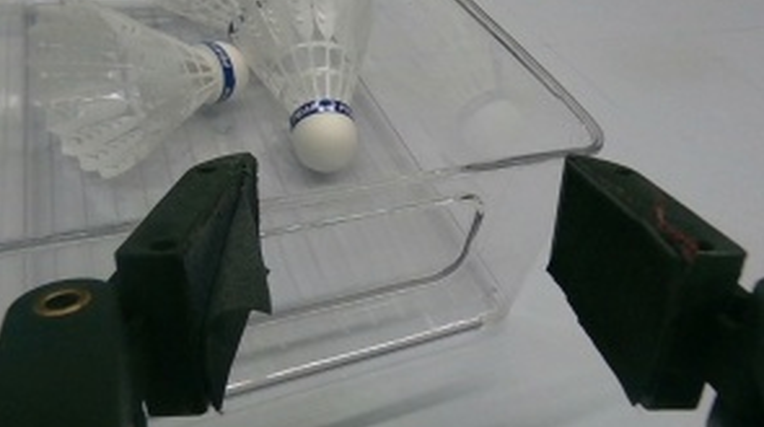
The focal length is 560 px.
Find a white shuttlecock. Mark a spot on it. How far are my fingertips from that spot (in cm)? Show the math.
Where the fingertips would meet: at (406, 209), depth ≈ 10.8 cm
White shuttlecock: at (123, 81), depth ≈ 19.2 cm
Ahead = object depth - fingertip depth = 19.2 - 10.8 = 8.4 cm
Right of the fingertips ≈ -9.4 cm
Down from the fingertips ≈ -4.8 cm
Straight-line distance = √(ahead² + right² + down²) = √(8.4² + (-9.4)² + (-4.8)²) = 13.5 cm
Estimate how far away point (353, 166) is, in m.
0.24
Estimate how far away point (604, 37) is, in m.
0.38
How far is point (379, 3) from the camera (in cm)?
26.6
